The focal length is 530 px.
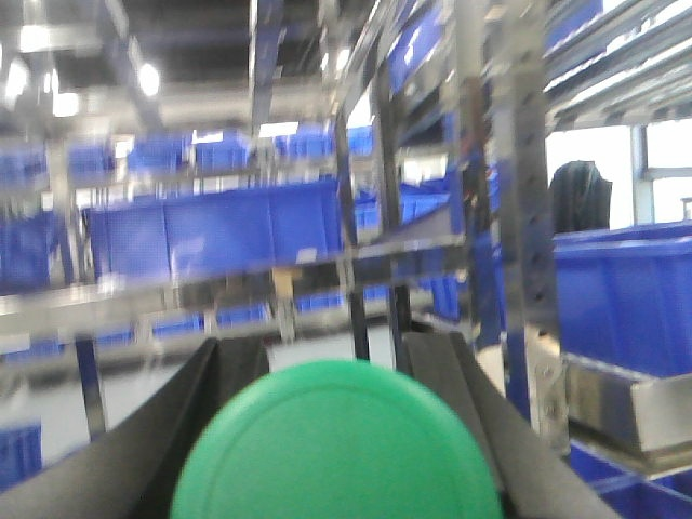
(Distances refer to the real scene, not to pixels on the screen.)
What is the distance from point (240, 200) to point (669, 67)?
3.144ft

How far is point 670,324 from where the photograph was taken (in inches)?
24.39

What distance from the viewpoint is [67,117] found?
1.081m

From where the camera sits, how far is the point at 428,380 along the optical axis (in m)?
0.101

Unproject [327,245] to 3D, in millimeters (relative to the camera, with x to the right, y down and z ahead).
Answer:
(-15, 16, 1005)

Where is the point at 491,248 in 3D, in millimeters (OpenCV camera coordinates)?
(186, 13, 637)

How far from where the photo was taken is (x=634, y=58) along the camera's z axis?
1.012 metres

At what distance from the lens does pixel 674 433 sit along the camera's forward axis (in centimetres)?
58.1

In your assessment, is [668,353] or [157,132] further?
[157,132]

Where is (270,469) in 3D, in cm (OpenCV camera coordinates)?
(-0.9, 3.2, 7.3)

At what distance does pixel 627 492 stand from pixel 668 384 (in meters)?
0.737

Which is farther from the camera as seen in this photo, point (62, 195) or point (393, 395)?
point (62, 195)

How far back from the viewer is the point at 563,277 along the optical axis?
2.673ft

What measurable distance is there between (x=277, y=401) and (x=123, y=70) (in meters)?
0.922

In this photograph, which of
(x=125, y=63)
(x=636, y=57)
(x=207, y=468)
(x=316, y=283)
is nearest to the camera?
(x=207, y=468)

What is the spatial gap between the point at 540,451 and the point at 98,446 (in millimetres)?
66

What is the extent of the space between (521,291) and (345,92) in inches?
25.88

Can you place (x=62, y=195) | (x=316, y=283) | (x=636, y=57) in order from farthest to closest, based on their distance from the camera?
(x=62, y=195) → (x=636, y=57) → (x=316, y=283)

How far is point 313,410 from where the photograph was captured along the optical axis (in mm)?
78

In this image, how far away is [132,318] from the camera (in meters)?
0.567

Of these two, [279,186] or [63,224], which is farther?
[63,224]

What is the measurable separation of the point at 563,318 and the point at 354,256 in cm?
41.7

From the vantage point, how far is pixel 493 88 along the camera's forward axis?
2.199 feet
